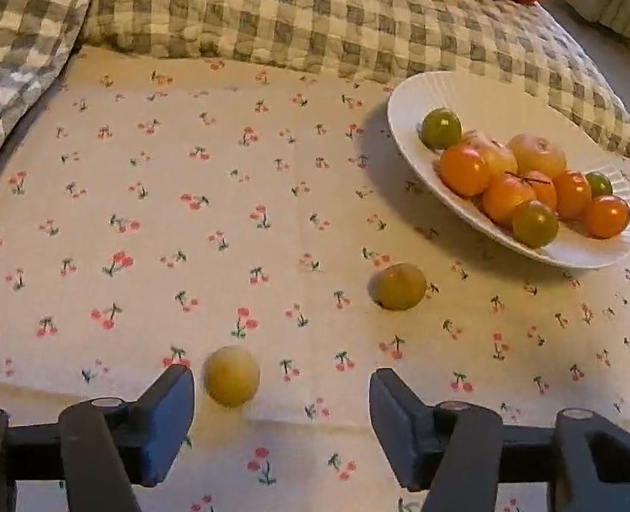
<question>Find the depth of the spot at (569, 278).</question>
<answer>0.379 metres</answer>
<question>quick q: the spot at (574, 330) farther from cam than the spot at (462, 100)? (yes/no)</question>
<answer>no</answer>
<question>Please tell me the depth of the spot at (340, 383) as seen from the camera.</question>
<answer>0.281 metres</answer>
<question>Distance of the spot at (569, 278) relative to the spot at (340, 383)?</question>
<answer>0.204 metres</answer>
